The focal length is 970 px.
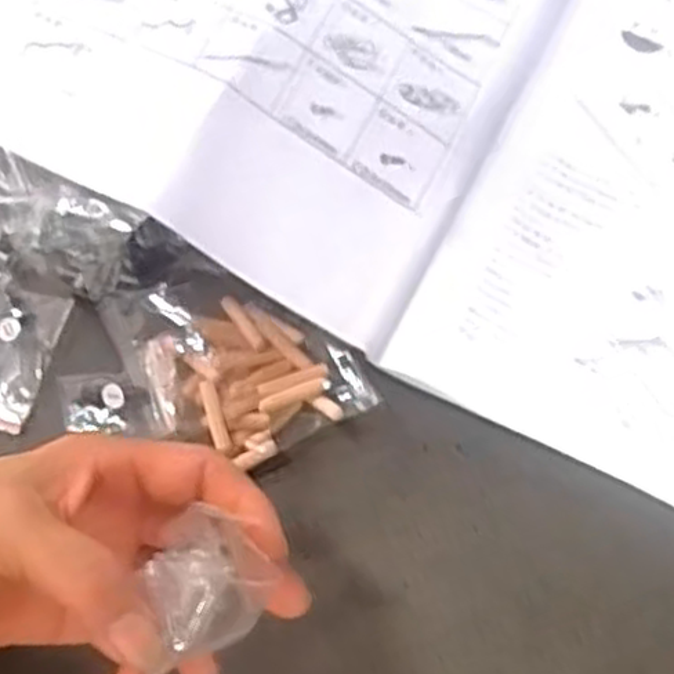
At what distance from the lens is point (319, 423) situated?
1.282 ft

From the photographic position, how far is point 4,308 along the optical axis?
409 millimetres

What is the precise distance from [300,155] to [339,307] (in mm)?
62

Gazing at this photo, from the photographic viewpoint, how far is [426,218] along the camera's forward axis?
409mm

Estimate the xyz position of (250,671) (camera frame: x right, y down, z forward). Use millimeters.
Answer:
(-33, 130, 362)

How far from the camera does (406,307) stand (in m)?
0.40

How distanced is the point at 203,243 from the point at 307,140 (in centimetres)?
6.3

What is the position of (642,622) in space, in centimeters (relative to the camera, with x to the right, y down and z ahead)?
(12.1, 11.3, 37.1)

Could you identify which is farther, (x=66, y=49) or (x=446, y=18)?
(x=446, y=18)

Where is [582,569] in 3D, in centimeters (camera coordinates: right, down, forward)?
(9.8, 9.3, 37.7)

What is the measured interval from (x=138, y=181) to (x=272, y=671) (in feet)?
0.63

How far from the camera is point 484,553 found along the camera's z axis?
1.243 ft

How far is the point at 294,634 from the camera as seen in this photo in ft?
1.20

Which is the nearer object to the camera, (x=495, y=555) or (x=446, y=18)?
(x=495, y=555)

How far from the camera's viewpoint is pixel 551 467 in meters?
0.39

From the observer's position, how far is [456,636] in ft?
1.21

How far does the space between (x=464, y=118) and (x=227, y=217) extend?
118 mm

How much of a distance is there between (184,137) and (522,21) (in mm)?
170

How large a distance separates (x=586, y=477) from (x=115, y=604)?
0.680 ft

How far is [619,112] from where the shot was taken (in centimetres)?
44.8
